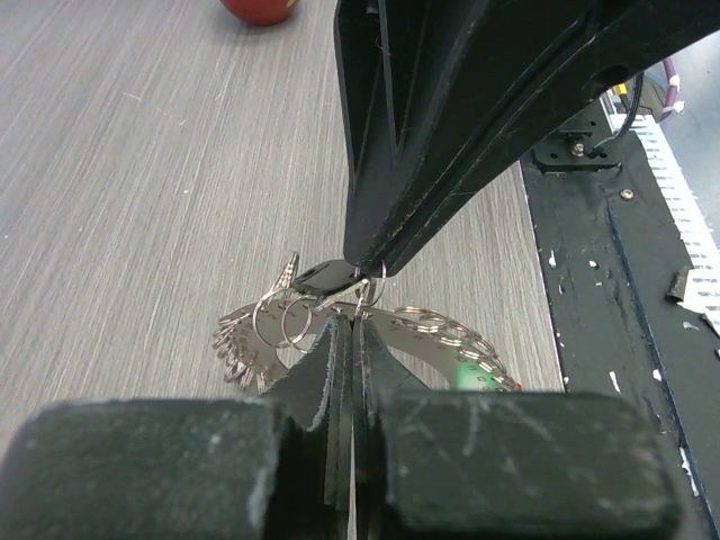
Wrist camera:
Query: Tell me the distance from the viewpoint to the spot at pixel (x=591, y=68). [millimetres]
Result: 89 millimetres.
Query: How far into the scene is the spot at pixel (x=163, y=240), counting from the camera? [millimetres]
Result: 355 millimetres.
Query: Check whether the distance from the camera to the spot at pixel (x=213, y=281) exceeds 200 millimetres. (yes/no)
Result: Yes.
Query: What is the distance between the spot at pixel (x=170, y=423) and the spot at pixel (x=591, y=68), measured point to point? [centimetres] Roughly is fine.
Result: 10 centimetres.
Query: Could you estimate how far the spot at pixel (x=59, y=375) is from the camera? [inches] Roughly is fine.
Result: 12 inches.
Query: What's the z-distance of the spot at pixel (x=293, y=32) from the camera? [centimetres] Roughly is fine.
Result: 51 centimetres.
